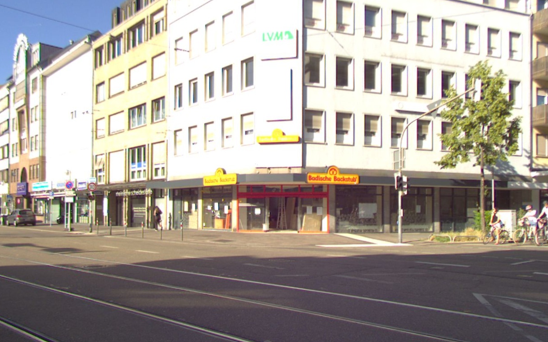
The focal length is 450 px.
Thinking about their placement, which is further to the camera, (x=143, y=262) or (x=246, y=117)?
(x=246, y=117)

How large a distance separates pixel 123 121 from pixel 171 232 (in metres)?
12.9

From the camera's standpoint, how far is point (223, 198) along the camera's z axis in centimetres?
2683

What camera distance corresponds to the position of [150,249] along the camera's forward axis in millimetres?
17027

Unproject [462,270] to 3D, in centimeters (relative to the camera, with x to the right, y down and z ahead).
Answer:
(465, 239, 1100)

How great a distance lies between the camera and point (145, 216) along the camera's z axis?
3349 cm

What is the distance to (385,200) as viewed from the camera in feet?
85.0

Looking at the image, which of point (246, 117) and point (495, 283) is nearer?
point (495, 283)

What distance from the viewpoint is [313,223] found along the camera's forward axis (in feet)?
82.6

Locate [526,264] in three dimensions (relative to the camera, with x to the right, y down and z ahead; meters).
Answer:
(7.00, 2.51, 12.35)

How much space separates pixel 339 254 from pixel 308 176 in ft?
23.9

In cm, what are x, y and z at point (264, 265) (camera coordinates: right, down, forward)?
(-26, 246, 1190)

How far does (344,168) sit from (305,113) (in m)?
3.66

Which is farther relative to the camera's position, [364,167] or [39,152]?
[39,152]

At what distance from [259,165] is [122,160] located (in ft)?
55.5

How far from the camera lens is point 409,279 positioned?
931cm

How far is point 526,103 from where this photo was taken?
30215mm

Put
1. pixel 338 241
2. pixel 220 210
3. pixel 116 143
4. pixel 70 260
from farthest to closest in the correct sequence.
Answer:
pixel 116 143
pixel 220 210
pixel 338 241
pixel 70 260

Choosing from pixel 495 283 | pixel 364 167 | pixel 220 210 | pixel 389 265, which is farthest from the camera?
pixel 220 210

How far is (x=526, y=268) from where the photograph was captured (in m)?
11.5

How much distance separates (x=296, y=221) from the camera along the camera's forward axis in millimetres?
27936

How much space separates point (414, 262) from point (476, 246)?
8069 mm

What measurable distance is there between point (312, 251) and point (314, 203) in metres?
12.4
